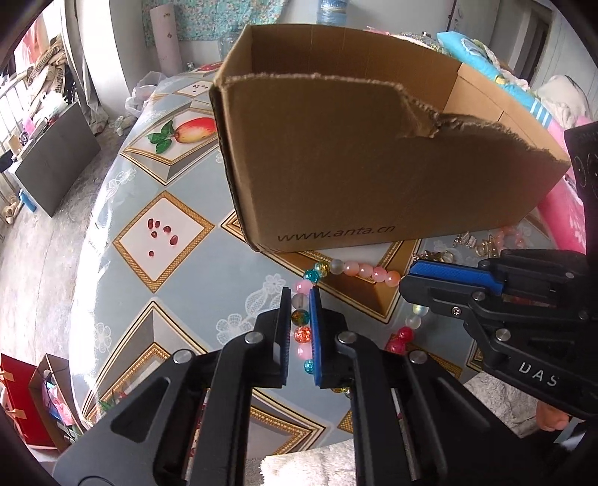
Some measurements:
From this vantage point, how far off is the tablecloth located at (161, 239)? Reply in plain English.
The z-distance from the camera to the tablecloth located at (161, 239) is 15.1 cm.
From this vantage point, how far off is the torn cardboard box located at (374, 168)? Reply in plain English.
The z-distance from the camera to the torn cardboard box located at (374, 168) is 9.2 cm.
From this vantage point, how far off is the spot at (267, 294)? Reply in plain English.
The z-distance from the camera to the spot at (267, 294) is 13.8 cm.
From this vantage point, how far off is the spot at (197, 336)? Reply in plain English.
The z-distance from the camera to the spot at (197, 336) is 11.9 cm.
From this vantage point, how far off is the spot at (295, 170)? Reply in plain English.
The z-distance from the camera to the spot at (295, 170) is 8.9 cm.
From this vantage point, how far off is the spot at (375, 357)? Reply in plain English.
The z-distance from the camera to the spot at (375, 357) is 6.6 cm.
